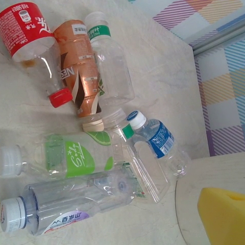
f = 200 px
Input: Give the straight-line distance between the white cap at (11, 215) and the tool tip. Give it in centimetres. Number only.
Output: 14.4
